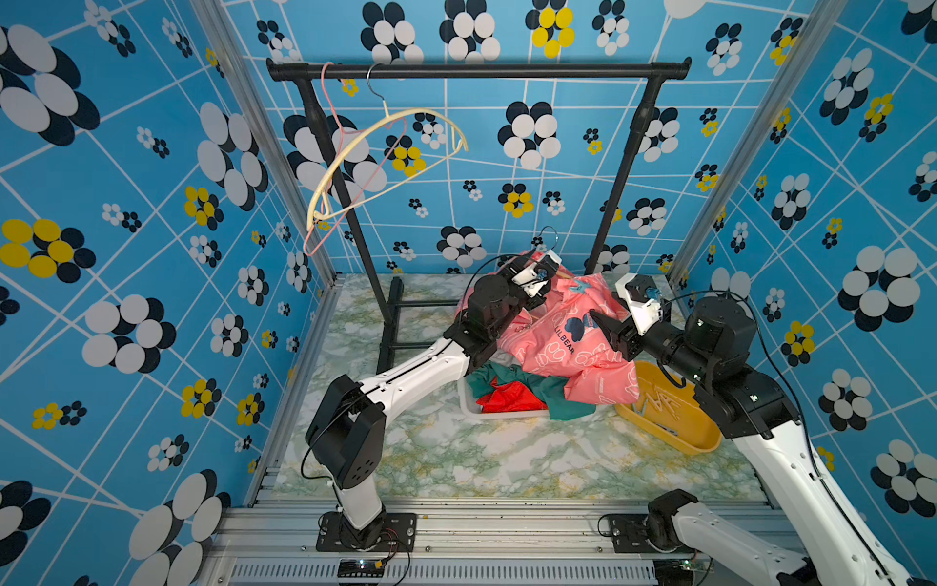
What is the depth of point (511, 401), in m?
0.843
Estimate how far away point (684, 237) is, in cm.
114.2
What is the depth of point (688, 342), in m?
0.490
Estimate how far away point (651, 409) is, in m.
0.917
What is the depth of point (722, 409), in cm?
44.1
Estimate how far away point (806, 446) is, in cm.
41.6
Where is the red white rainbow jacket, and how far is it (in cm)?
(511, 397), 84.3 cm
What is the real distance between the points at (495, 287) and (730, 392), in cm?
34.8
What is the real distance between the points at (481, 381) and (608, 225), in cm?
47.6
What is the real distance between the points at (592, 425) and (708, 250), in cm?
64.7
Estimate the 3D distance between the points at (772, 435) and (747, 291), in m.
0.650
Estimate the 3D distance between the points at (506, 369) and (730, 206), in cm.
76.8
